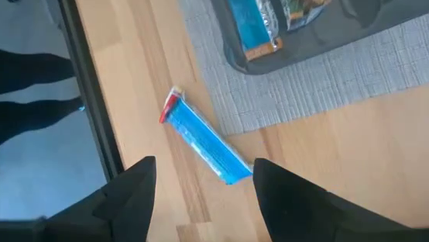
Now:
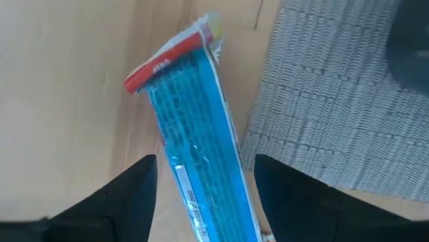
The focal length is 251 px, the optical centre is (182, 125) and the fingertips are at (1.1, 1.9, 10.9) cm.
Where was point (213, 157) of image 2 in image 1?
[201, 134]
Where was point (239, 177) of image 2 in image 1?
[217, 139]
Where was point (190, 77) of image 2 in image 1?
[177, 109]
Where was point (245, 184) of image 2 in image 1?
[223, 142]
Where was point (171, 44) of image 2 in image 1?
[167, 102]
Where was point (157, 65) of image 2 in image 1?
[165, 110]
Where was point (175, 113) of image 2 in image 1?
[179, 123]
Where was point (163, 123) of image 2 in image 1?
[177, 129]
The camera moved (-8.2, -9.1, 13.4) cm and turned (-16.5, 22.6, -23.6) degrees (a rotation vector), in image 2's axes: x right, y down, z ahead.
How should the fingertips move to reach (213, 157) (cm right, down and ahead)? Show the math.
In image 1: (201, 134)
Lens distortion: small
With the camera's turn undone = (201, 134) rotated by (16.5, -22.6, 23.6) degrees = (111, 46)
Parallax in y = 46 - 157 = -111 px
Pixels from centre = 46 - 125 = -79 px
Depth = (focal length * move down - pixels from centre * move ahead) / parallax = (251 * (-9.1) - (-79) * 13.4) / (-111) = (-2284.1 - (-1058.6)) / (-111) = -1225.5 / (-111) = 11.0 cm
Right of the camera = (x - centre x) * depth / focal length = (213 - 182) * 11.0 / 251 = 1.4 cm
Down from the camera = (y - centre y) * depth / focal length = (157 - 125) * 11.0 / 251 = 1.4 cm
Offset = (right, down, depth) - fingertips = (1.4, 1.4, 11.0) - (1.1, 1.9, 10.9) = (0.3, -0.5, 0.1) cm
Between the fingers? yes
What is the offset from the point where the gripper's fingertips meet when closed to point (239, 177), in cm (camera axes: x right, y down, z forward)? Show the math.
In image 1: (217, 139)
Lens distortion: small
With the camera's turn undone = (217, 139) rotated by (16.5, -22.6, 23.6) degrees = (125, 59)
Parallax in y = 59 - 177 = -118 px
Pixels from centre = 59 - 125 = -66 px
Depth = (focal length * move down - pixels from centre * move ahead) / parallax = (251 * (-9.1) - (-66) * 13.4) / (-118) = (-2284.1 - (-884.4)) / (-118) = -1399.7 / (-118) = 11.9 cm
Right of the camera = (x - centre x) * depth / focal length = (239 - 182) * 11.9 / 251 = 2.7 cm
Down from the camera = (y - centre y) * depth / focal length = (177 - 125) * 11.9 / 251 = 2.5 cm
Offset = (right, down, depth) - fingertips = (2.7, 2.5, 11.9) - (1.1, 1.9, 10.9) = (1.6, 0.6, 1.0) cm
Between the fingers? maybe
